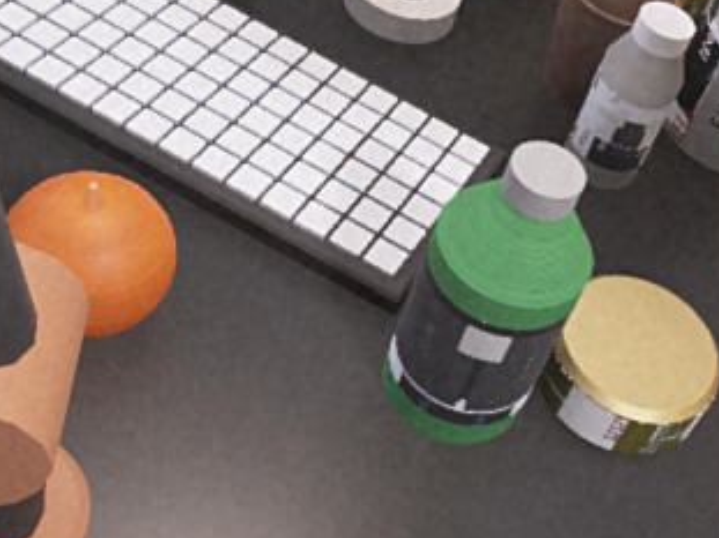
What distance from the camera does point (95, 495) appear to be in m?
0.491

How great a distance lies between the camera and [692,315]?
564mm

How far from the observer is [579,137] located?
0.651 metres

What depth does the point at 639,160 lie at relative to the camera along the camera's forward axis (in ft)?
2.133

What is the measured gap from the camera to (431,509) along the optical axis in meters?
0.513
